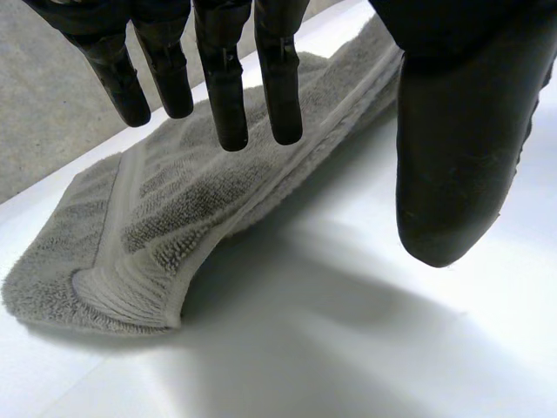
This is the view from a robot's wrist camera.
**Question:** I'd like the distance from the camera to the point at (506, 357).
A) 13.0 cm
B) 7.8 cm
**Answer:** A

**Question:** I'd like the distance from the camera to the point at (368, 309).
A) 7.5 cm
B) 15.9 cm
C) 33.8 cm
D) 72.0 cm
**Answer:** B

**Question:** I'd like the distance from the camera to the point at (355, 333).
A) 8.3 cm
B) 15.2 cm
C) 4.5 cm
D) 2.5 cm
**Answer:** B

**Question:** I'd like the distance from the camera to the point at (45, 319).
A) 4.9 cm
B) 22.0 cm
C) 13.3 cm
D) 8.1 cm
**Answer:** B

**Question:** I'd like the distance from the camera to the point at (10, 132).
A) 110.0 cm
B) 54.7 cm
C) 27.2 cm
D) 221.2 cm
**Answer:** B

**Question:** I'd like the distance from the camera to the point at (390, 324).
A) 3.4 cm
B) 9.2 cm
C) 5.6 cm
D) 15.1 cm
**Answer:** D

